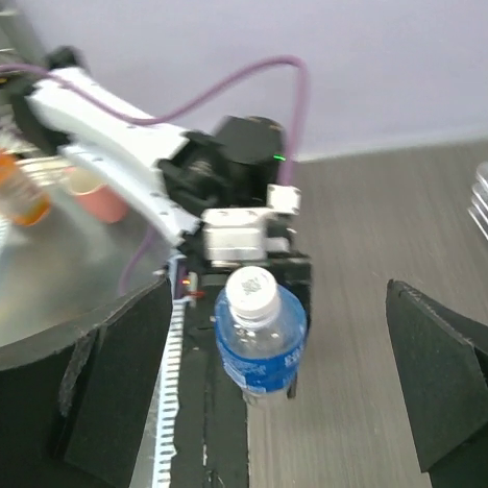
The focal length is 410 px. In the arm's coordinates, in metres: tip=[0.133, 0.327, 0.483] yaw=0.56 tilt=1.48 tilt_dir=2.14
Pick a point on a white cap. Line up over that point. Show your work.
White cap: pixel (251, 289)
Spot straight below the gripper: (307, 452)
Gap right in the image ≈ -0.022 m
Gap up in the image ≈ 0.039 m
Image right, in the arm's axes = (cos(yaw), sin(yaw)) = (cos(0.56), sin(0.56)) = (0.847, 0.531)
Image up, in the arm's axes = (-sin(yaw), cos(yaw)) = (-0.531, 0.847)
Move = gap right × image right + gap up × image up = -0.022 × (0.847, 0.531) + 0.039 × (-0.531, 0.847) = (-0.039, 0.021) m
Target = tip + move = (0.133, 0.327) + (-0.039, 0.021) = (0.094, 0.348) m
Length of the move = √((-0.039)² + 0.021²) = 0.044 m
Lined up before the move (within 0.02 m)? 0.044 ≥ 0.02, so no
